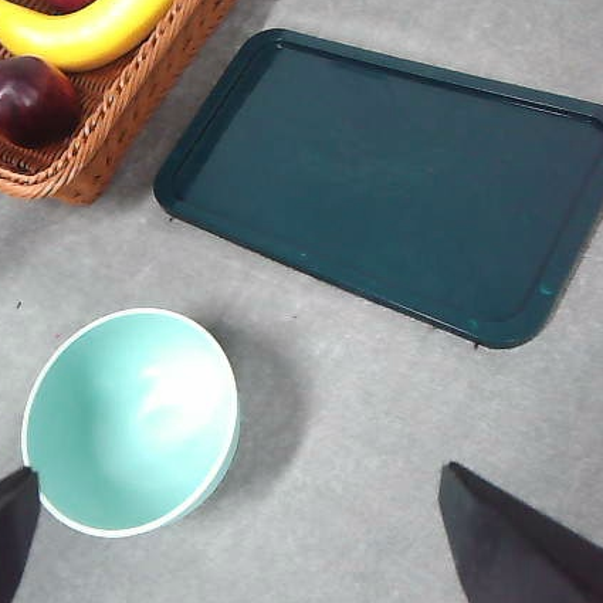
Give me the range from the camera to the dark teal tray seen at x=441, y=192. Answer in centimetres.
38.7 cm.
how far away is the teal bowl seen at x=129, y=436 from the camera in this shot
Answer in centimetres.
38.7 cm.
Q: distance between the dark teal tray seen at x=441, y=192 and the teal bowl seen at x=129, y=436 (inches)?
9.4 in.
